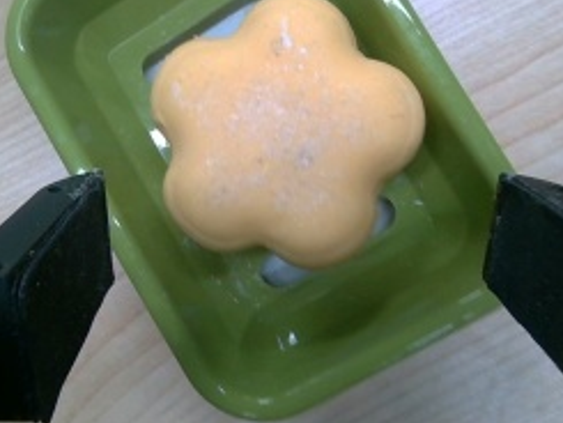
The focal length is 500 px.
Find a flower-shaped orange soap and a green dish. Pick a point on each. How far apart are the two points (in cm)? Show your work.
Flower-shaped orange soap: pixel (290, 118), depth ≈ 11.6 cm
Green dish: pixel (274, 348), depth ≈ 13.8 cm
Gap across the image ≈ 6.0 cm
Depth gap = 13.8 − 11.6 = 2.2 cm
Distance = √(gap across the image² + depth gap²) = √(6.0² + 2.2²) = 6.4 cm
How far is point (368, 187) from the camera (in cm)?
11.8
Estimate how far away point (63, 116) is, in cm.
12.3
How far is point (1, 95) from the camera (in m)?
0.17
